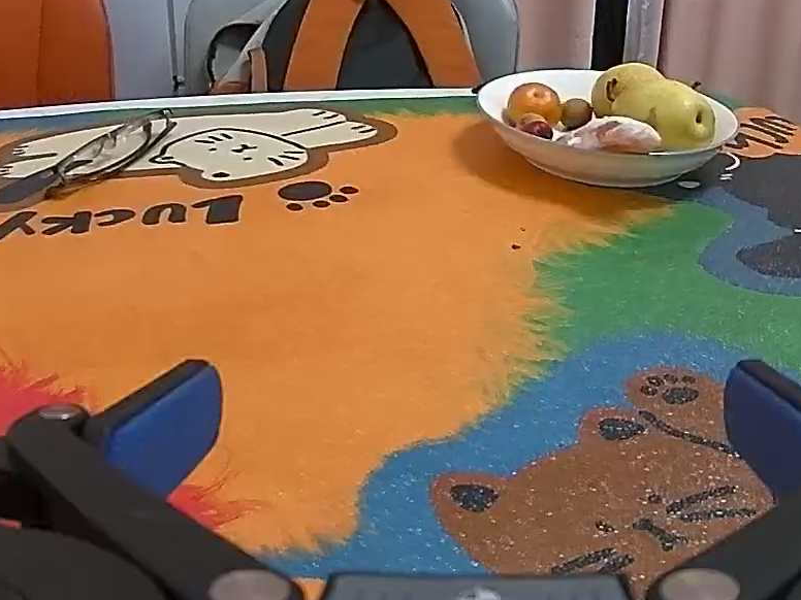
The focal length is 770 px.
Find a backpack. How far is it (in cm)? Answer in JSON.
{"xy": [355, 37], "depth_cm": 97.5}
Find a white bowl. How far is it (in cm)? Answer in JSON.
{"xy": [589, 168], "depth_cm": 52.0}
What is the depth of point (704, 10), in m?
1.920
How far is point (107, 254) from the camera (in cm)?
41.9
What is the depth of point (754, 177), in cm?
57.9
